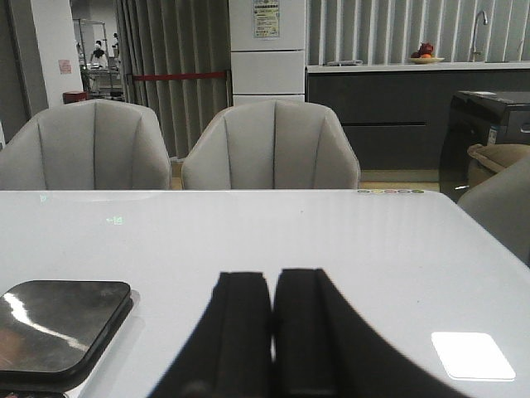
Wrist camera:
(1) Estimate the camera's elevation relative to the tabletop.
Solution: 0.279 meters.
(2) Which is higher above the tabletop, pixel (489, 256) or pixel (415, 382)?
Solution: Pixel (415, 382).
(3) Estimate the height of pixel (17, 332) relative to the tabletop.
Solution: 0.039 meters.
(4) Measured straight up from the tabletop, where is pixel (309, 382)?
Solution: 0.214 meters.
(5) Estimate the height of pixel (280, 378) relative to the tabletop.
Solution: 0.213 meters.
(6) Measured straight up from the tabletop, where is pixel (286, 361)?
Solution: 0.214 meters.
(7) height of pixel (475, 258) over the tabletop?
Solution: 0.000 meters.
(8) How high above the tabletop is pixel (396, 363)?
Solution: 0.220 meters.
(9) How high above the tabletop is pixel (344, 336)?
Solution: 0.219 meters.
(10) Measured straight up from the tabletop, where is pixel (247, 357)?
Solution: 0.218 meters.
